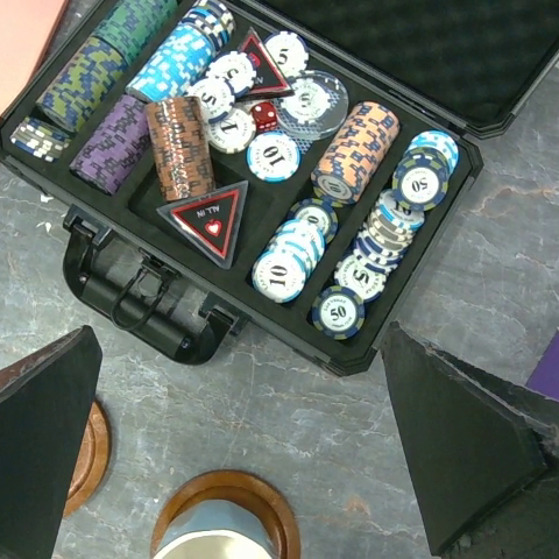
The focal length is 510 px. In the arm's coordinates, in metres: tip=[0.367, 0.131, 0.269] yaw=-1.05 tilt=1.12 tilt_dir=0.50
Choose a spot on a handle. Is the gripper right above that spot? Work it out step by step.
Handle: at (133, 313)
Going straight down, the gripper lands at: (228, 376)
Offset right in the image ≈ -0.073 m
Offset up in the image ≈ 0.046 m
Image right, in the arm's axes = (cos(yaw), sin(yaw)) = (cos(-1.05), sin(-1.05)) = (0.498, -0.867)
Image up, in the arm's axes = (-sin(yaw), cos(yaw)) = (0.867, 0.498)
Move = offset right × image right + offset up × image up = -0.073 × (0.498, -0.867) + 0.046 × (0.867, 0.498) = (0.004, 0.086) m
Target = tip + move = (0.367, 0.131) + (0.004, 0.086) = (0.371, 0.217) m
Distance to move = √(0.004² + 0.086²) = 0.086 m
Lined up (within 0.02 m)? 0.086 ≥ 0.02, so no
